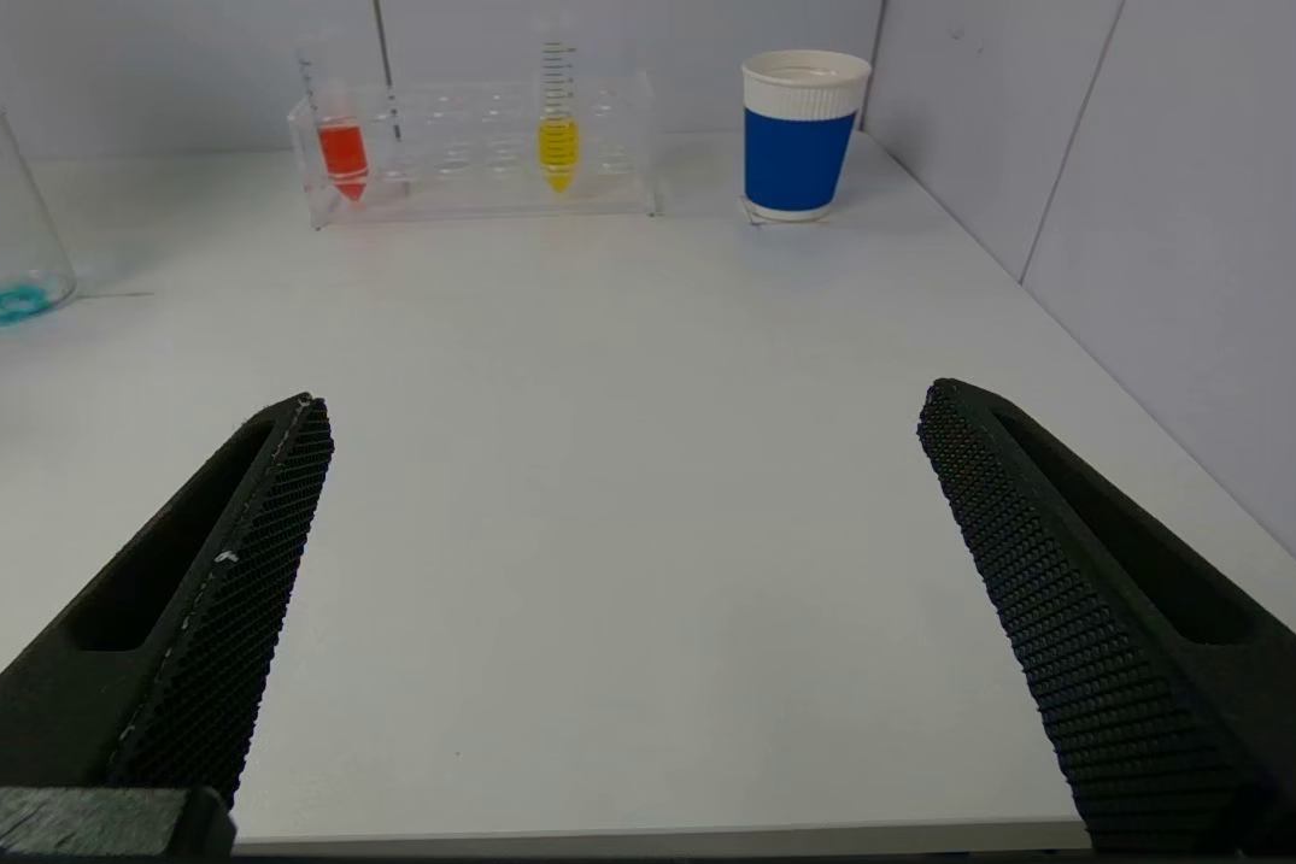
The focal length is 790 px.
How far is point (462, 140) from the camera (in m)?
0.560
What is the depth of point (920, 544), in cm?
28.9
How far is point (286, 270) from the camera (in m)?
0.488
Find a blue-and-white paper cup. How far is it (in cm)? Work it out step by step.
Pixel: (803, 86)
Endpoints: (806, 49), (808, 219)
Size in pixels = sqrt((808 - 806)^2 + (219 - 49)^2) = 170 px
Physical size ≈ 10.7 cm
Depth = focal length * physical size / size in pixels = 790 * 10.7 / 170 = 49.7 cm
